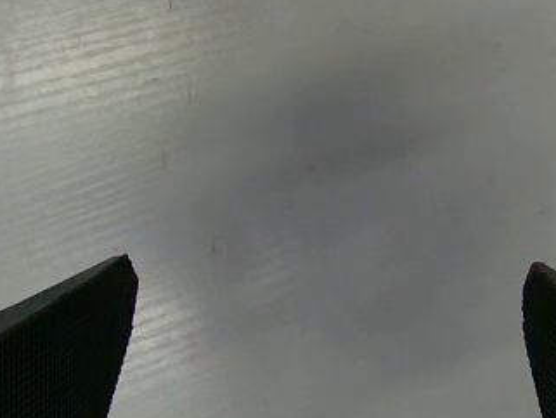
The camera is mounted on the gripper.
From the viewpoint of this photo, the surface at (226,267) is 27.9 cm away.
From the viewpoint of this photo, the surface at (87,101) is 26.2 cm away.
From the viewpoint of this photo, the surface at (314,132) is 27.3 cm away.
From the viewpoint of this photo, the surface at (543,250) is 29.3 cm away.
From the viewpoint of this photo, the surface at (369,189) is 27.9 cm away.
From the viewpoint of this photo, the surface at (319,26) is 26.6 cm away.
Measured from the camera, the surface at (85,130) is 26.4 cm away.
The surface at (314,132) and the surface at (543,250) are 11.6 cm apart.
